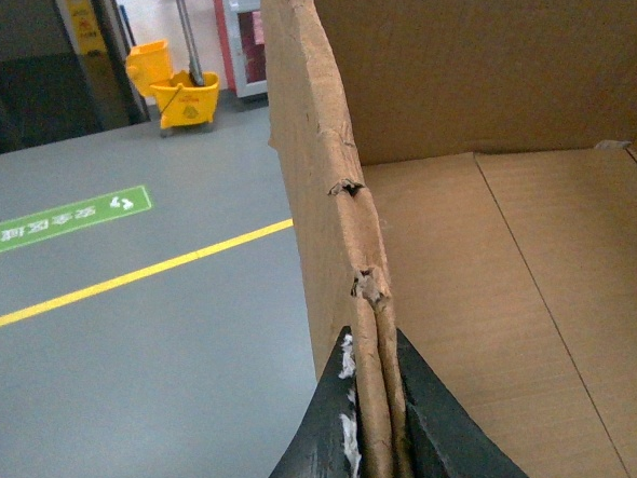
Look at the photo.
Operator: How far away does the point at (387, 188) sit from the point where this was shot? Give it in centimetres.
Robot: 34.3
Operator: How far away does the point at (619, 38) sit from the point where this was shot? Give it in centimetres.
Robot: 27.6
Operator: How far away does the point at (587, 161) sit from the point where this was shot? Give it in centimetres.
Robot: 36.8
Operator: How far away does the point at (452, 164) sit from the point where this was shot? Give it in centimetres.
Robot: 35.8
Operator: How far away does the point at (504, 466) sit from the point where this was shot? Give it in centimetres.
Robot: 6.1
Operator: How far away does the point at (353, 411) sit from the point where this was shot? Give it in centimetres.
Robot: 6.9
